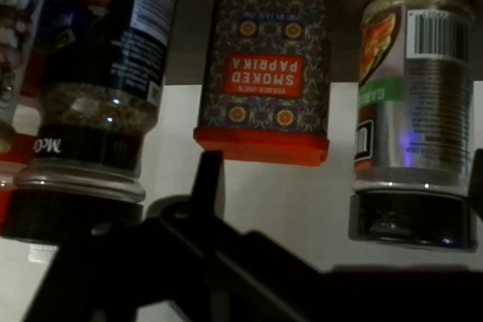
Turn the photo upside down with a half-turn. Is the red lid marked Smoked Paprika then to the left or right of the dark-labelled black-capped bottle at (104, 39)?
Left
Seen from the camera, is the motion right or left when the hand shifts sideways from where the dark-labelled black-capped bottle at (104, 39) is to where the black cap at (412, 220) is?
Right
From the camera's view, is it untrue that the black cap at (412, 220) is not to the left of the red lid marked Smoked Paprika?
No
